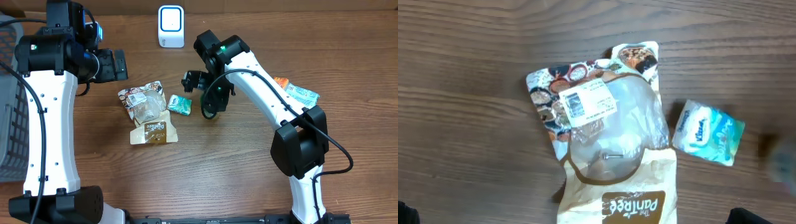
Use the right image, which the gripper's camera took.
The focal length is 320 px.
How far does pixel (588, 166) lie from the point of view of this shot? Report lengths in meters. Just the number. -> 0.356
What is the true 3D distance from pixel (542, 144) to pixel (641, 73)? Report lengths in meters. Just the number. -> 0.134
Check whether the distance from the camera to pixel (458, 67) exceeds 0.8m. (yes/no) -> no
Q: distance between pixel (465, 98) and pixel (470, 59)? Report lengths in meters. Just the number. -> 0.043
